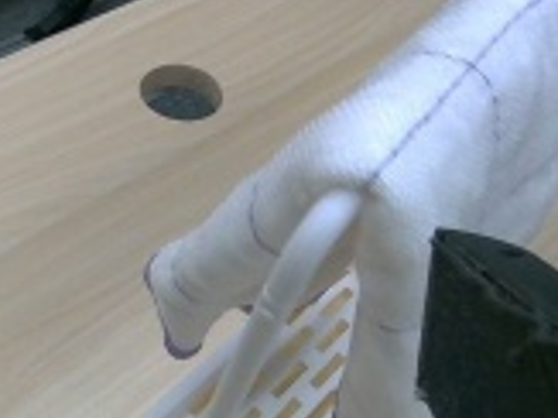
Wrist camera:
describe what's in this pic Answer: A white fabric item with dark stitching hangs over the handle of a white slotted plastic basket on a light wood surface, with a dark gripper finger at the right edge.
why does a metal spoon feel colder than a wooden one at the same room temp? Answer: Metal conducts heat away from your hand faster than wood does.
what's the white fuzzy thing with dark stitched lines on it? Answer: It looks like a white cloth or towel with dark stitching, draped over a basket handle.
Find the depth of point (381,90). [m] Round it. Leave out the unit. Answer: 0.15
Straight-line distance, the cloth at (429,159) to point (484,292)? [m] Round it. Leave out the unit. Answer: 0.05
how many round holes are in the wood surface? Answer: Just one
